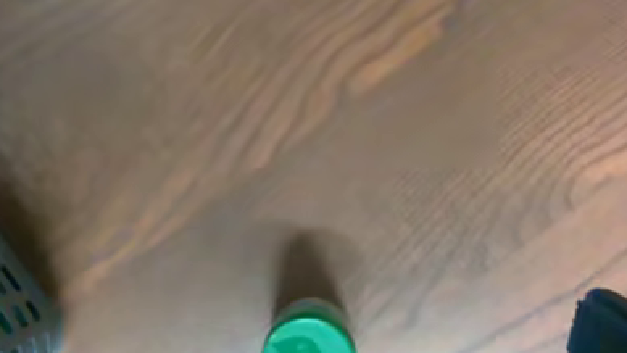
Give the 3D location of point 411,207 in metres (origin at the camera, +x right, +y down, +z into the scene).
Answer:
(0.082, 0.025, 0.447)

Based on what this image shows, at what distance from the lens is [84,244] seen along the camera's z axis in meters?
0.456

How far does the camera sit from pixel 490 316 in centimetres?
44.0

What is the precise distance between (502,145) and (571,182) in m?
0.063

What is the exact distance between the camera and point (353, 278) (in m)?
0.445

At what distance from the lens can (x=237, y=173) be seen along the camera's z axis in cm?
45.4

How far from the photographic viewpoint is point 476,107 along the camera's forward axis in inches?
17.68

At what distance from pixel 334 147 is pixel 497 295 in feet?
0.590

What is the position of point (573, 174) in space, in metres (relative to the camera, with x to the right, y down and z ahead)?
(0.214, -0.002, 0.443)

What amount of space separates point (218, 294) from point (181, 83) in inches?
7.40

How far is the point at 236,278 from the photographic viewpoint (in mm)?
449

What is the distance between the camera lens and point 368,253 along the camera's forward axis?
0.446 metres

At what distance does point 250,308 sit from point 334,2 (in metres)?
0.276

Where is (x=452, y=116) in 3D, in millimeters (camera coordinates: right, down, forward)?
(117, -51, 449)

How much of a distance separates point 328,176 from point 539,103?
0.617 feet

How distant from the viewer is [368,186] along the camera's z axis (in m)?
0.449

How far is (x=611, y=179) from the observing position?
0.442 metres

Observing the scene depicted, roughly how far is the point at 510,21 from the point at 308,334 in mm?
310
